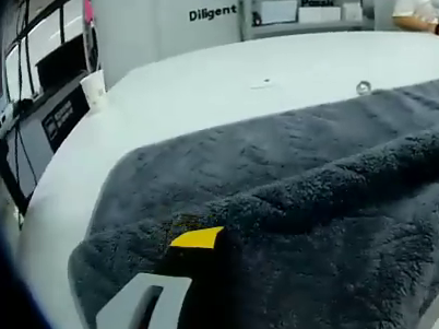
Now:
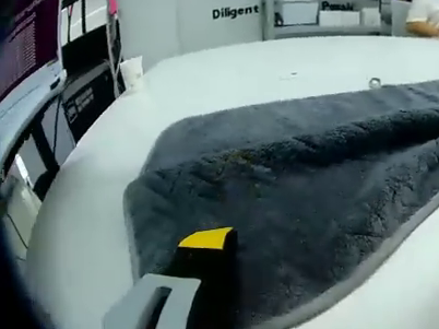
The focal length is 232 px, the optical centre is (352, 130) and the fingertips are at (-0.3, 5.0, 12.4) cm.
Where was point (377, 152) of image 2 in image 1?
[379, 203]
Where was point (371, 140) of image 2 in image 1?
[369, 187]
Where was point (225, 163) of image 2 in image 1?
[167, 235]
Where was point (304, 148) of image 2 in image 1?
[270, 210]
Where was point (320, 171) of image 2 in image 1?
[300, 239]
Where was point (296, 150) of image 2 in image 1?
[259, 214]
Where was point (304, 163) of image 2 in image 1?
[273, 232]
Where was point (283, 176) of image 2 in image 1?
[246, 254]
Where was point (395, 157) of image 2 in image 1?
[408, 208]
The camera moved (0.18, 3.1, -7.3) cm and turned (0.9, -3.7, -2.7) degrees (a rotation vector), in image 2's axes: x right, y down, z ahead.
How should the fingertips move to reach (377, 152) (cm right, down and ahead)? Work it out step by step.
In image 1: (379, 203)
Lens distortion: small
Corrected for the turn = (379, 203) rotated by (-0.9, 3.7, 2.7) degrees = (391, 209)
Shift in y = 209 - 152 = 57 px
Pixels from centre = 209 - 130 = 79 px
Depth = (focal length * move down - pixels from centre * move ahead) / shift = (232 * 3.1 - 79 * (-7.3)) / 57 = (719.2 - (-576.7)) / 57 = 1295.9 / 57 = 22.7 cm
Right of the camera = (x - centre x) * depth / focal length = (377 - 352) * 22.7 / 232 = 2.4 cm
Down from the camera = (y - centre y) * depth / focal length = (152 - 130) * 22.7 / 232 = 2.2 cm
Offset = (right, down, depth) - fingertips = (2.4, 2.2, 22.7) - (-0.3, 5.0, 12.4) = (2.7, -2.8, 10.3) cm
Between the fingers? no
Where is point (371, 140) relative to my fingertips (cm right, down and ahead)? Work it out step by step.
In image 1: (369, 187)
Lens distortion: small
Corrected for the turn = (369, 187) rotated by (-0.9, 3.7, 2.7) degrees = (381, 192)
Shift in y = 192 - 140 = 52 px
Pixels from centre = 192 - 130 = 62 px
Depth = (focal length * move down - pixels from centre * move ahead) / shift = (232 * 3.1 - 62 * (-7.3)) / 52 = (719.2 - (-452.6)) / 52 = 1171.8 / 52 = 22.5 cm
Right of the camera = (x - centre x) * depth / focal length = (371 - 352) * 22.5 / 232 = 1.8 cm
Down from the camera = (y - centre y) * depth / focal length = (140 - 130) * 22.5 / 232 = 1.0 cm
Offset = (right, down, depth) - fingertips = (1.8, 1.0, 22.5) - (-0.3, 5.0, 12.4) = (2.1, -4.0, 10.1) cm
Between the fingers? no
